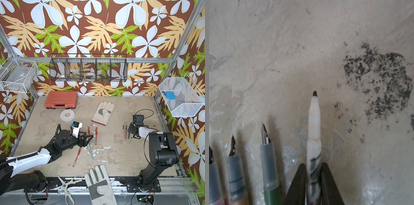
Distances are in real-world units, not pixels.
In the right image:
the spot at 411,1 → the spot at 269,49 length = 121 mm.
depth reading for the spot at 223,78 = 112 mm.
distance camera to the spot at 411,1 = 97 mm.
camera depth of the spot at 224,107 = 110 mm.
